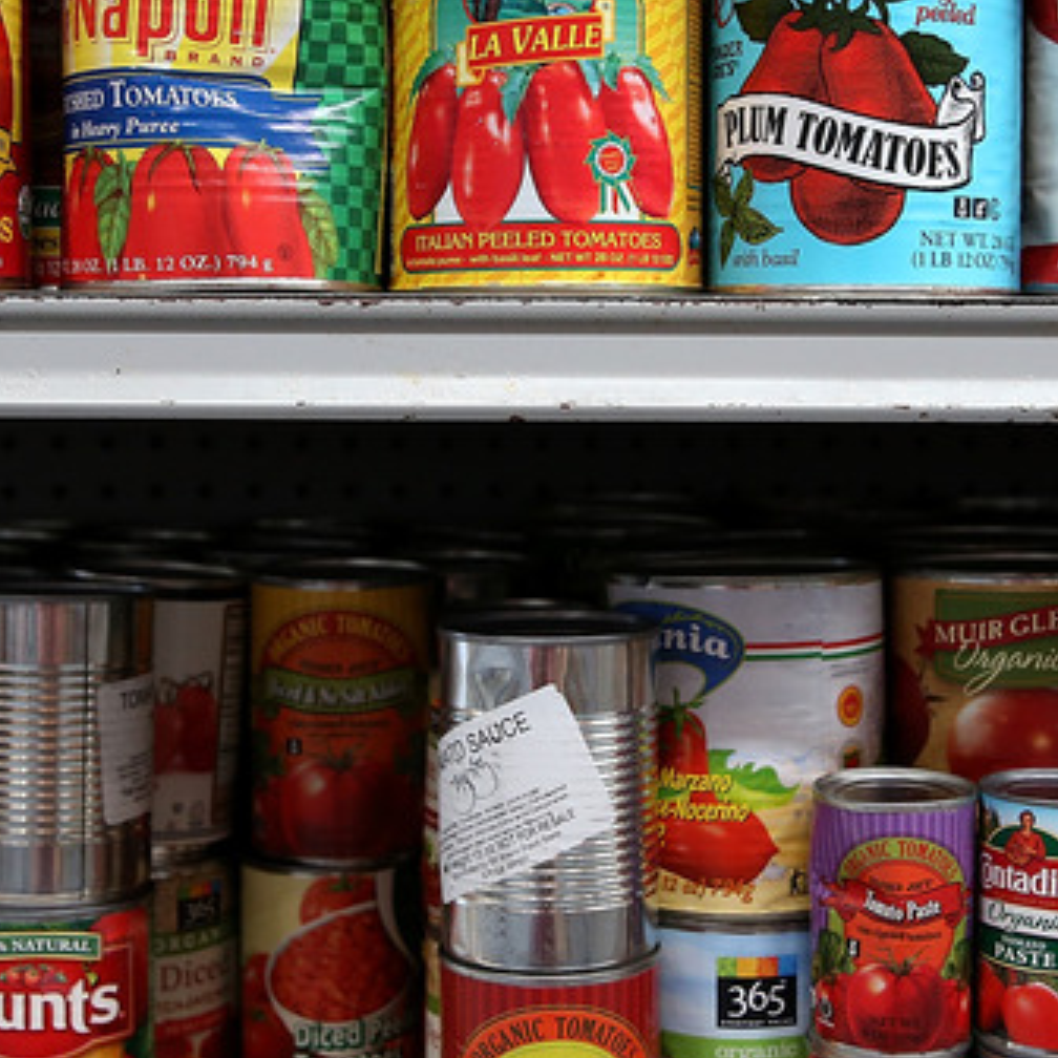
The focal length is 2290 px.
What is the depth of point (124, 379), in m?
0.778
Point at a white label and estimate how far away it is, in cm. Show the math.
Position in the image: (514, 791)
Edge pixels: (445, 898), (571, 706)
Span in pixels = √((571 - 445)² + (898 - 706)²) = 230 px
Real span ≈ 8.2 cm
Distance from the camera = focal length · real span / span in pixels = 2290 · 8.2 / 230 = 81.6 cm
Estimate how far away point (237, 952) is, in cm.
97.9
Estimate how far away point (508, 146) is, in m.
0.812
